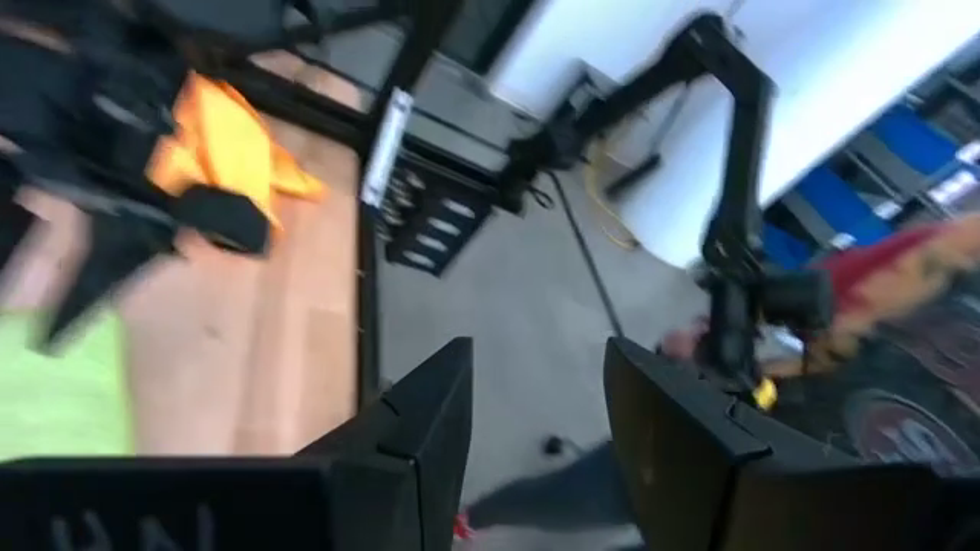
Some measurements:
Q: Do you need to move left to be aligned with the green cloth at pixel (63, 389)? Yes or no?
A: Yes.
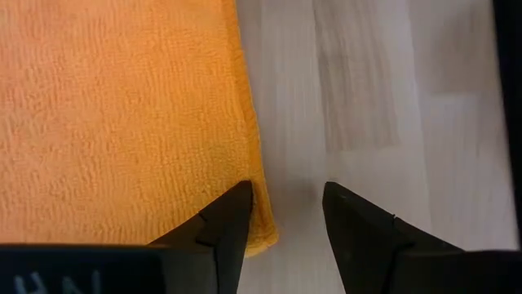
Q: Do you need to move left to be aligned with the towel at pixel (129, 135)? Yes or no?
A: Yes.
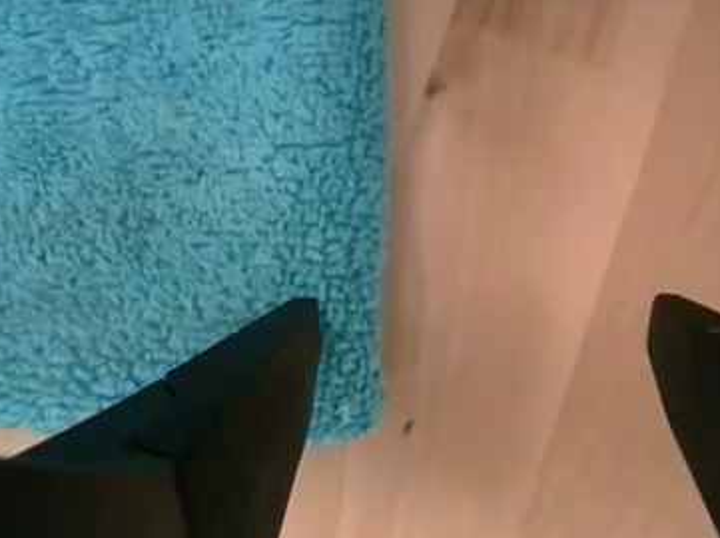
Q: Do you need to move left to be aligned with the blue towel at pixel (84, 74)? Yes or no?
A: Yes.
